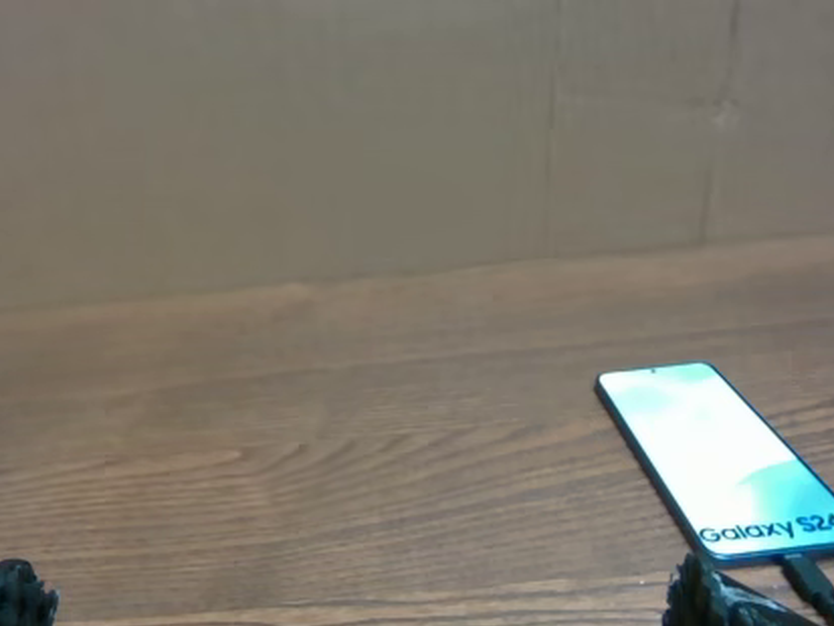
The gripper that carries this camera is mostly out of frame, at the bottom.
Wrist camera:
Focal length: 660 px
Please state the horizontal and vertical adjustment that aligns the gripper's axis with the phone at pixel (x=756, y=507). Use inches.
It's 7.4 inches right and 5.0 inches down in the gripper's frame.
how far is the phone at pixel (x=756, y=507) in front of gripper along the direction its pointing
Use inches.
7.1 inches from the fingertips.
